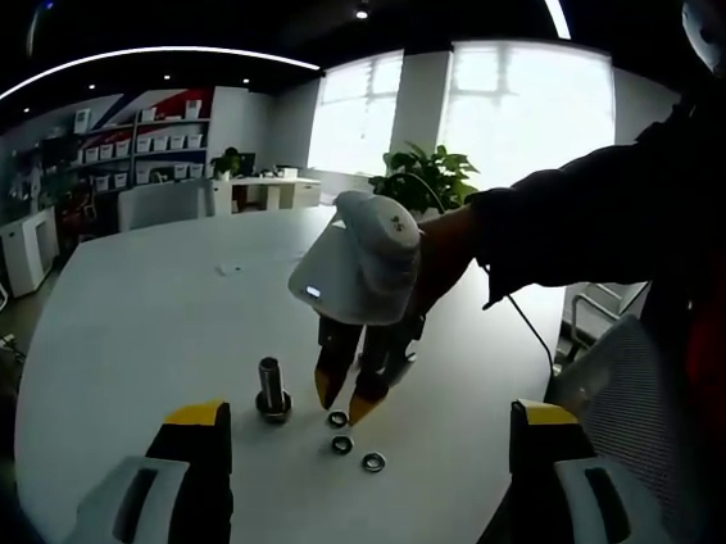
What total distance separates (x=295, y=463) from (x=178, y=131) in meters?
4.760

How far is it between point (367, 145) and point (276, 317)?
11.040 ft

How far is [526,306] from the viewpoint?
590mm

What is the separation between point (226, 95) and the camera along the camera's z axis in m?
3.522

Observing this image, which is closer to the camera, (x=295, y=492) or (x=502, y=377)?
(x=295, y=492)

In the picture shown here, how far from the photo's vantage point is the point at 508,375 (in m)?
0.336

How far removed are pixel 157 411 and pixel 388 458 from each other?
0.778 feet

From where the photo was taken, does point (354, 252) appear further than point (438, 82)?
No

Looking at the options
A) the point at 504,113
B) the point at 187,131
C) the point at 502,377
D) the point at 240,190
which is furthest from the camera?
the point at 187,131

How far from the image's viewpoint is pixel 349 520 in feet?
0.466

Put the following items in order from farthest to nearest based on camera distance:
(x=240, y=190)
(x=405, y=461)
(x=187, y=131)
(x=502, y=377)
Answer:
(x=187, y=131), (x=240, y=190), (x=502, y=377), (x=405, y=461)

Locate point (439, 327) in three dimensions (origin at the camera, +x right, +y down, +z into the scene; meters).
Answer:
(0.130, 0.094, 0.442)

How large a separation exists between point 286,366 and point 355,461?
0.146 meters

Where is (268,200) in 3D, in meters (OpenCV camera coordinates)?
(-1.131, -0.870, 3.065)

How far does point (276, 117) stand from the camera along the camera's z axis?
4411mm

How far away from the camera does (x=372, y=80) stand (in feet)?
9.956

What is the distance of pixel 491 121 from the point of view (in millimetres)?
2133

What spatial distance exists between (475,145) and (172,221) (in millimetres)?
2565

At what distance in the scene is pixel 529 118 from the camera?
186.9cm

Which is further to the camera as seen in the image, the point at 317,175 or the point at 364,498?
the point at 317,175

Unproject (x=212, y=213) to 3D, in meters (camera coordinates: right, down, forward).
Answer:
(-0.625, -0.252, 0.991)

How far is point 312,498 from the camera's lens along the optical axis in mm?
157

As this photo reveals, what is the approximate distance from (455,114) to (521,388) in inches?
111.67
